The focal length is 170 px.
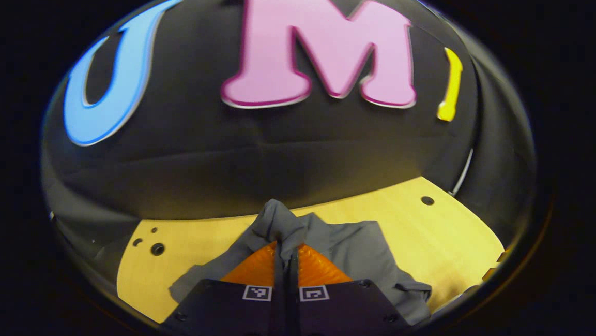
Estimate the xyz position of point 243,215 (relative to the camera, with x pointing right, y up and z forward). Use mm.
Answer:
(-141, -142, 402)

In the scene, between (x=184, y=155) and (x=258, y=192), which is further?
(x=258, y=192)

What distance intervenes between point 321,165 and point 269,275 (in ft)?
0.87

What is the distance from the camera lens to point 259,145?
0.26 m

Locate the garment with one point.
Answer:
[365,253]

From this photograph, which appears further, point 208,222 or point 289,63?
point 208,222

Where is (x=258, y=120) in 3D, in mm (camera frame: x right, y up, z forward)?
(-57, 79, 228)

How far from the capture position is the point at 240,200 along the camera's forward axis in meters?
0.35

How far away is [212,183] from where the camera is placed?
28.6cm

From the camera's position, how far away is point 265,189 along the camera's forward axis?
0.34 metres

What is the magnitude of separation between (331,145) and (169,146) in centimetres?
28.2

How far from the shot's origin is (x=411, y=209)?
0.41 meters

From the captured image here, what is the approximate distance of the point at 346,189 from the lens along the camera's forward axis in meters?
0.42

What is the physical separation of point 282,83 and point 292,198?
28.8 cm

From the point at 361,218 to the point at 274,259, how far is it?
0.36 meters

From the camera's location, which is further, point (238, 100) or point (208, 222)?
point (208, 222)

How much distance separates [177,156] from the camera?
0.22 m

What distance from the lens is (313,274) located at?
0.09 metres
